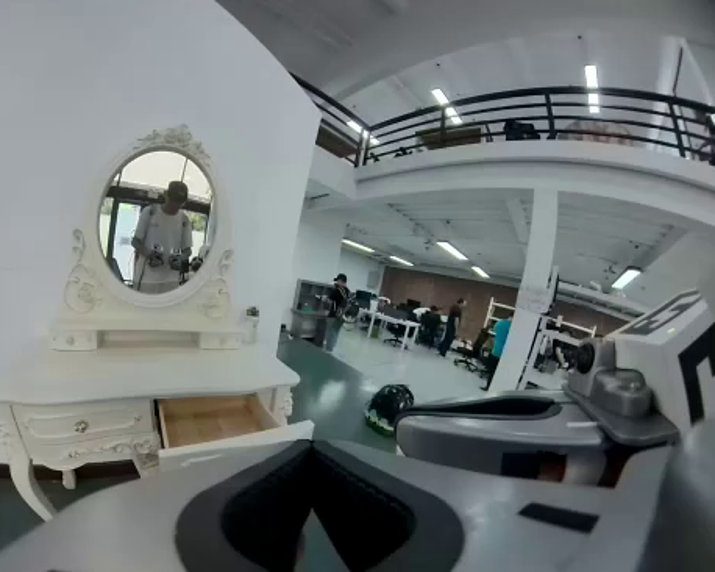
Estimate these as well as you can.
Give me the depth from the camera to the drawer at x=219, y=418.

~0.57 meters

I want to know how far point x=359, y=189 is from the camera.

~3.53 meters

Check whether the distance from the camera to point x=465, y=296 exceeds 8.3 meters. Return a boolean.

False

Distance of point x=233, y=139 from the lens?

~0.84 meters

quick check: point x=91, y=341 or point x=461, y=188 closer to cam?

Point x=91, y=341

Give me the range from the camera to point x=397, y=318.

~6.08 meters

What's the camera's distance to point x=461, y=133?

~2.80 meters

